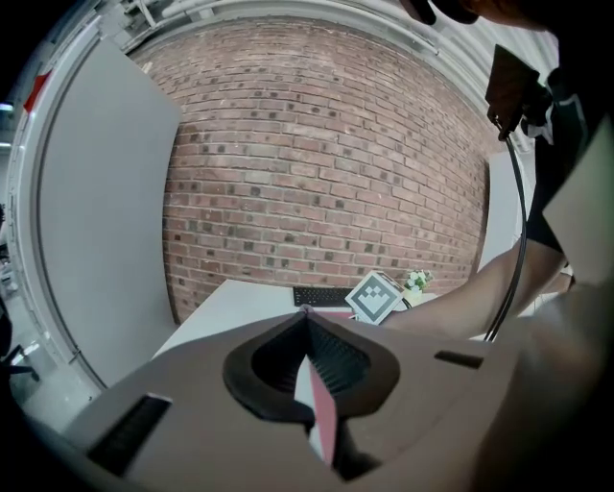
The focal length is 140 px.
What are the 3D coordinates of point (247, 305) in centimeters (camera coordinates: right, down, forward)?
(-20.4, 21.7, 47.4)

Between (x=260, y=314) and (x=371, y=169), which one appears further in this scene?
(x=371, y=169)

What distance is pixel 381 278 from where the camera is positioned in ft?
0.682

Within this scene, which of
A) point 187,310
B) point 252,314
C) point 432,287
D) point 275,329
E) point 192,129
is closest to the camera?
point 275,329

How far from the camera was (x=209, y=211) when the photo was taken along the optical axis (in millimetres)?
562

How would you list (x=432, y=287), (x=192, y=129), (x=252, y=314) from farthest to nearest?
(x=432, y=287)
(x=192, y=129)
(x=252, y=314)

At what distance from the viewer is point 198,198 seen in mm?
544

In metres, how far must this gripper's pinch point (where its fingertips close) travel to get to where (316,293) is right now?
0.505

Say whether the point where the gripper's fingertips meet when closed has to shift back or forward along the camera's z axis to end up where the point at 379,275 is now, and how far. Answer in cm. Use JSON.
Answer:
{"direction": "forward", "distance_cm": 10.6}

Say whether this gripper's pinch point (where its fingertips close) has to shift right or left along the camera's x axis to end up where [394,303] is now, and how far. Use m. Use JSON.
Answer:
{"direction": "right", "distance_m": 0.120}

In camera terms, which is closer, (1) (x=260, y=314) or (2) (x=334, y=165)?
(1) (x=260, y=314)

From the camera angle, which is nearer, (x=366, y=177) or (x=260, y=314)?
(x=260, y=314)

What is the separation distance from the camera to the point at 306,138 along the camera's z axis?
0.543 m

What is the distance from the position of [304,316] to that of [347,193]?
610mm

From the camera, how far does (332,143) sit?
557 millimetres

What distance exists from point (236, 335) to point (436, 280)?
3.917 ft

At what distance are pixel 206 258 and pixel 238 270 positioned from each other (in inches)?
6.42

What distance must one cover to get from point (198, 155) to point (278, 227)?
1.658 ft

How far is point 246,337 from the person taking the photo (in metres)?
0.067

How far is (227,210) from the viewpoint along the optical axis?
1.874 ft

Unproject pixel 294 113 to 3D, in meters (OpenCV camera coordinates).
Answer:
(-0.050, -0.574, 0.512)

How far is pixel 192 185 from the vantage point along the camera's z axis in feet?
1.737

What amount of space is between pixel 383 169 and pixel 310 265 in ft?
1.891

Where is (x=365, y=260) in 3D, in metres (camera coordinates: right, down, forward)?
(0.293, 0.084, 0.682)

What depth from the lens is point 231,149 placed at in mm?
520

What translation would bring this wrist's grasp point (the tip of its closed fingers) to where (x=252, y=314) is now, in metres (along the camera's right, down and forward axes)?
(-0.178, 0.176, 0.317)

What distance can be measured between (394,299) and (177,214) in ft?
2.771
